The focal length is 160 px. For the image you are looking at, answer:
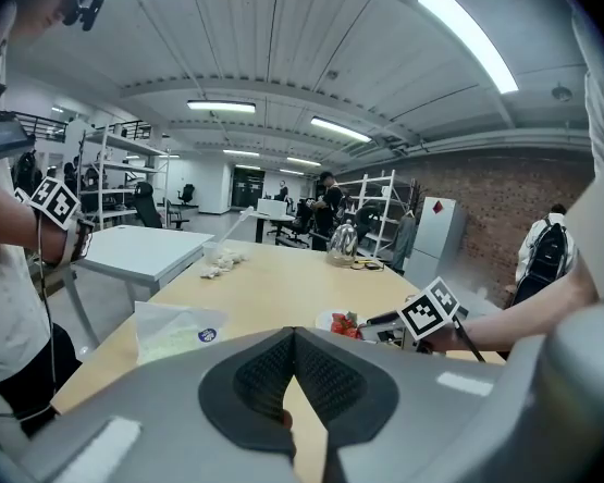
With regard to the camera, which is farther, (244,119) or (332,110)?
(244,119)

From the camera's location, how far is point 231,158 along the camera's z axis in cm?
474.5

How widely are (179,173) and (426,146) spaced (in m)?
6.736

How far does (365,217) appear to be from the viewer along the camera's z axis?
1098 mm

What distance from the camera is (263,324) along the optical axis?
0.344 m

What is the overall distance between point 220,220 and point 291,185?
259.2 centimetres

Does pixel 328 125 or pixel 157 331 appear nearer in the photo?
pixel 157 331

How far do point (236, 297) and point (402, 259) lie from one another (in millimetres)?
2955

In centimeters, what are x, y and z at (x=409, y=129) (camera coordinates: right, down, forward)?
(210.3, -217.0, 257.0)

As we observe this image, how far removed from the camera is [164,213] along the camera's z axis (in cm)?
313.4

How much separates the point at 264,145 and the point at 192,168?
2559mm

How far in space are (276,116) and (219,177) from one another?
9.356 ft

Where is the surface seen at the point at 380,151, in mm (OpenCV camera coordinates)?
(1885, -2153, 3521)

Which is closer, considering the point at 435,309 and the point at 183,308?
the point at 183,308

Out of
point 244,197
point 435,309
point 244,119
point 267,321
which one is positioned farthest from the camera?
point 244,197

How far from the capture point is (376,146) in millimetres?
3250

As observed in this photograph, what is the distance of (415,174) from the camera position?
2.977 metres

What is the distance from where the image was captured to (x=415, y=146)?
2.598 meters

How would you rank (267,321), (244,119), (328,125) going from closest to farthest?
(267,321), (328,125), (244,119)

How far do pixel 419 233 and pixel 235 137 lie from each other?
5177 millimetres

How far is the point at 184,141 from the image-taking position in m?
3.949

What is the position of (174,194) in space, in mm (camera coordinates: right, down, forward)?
(-4361, -1701, 4673)

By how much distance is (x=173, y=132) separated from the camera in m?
3.294
